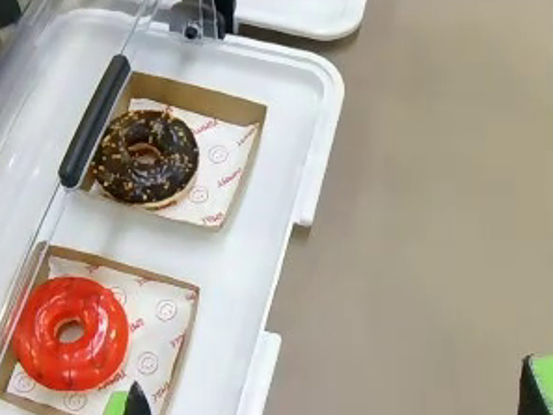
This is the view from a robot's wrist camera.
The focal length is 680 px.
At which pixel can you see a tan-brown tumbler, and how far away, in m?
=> Not in frame
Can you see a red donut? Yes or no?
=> Yes
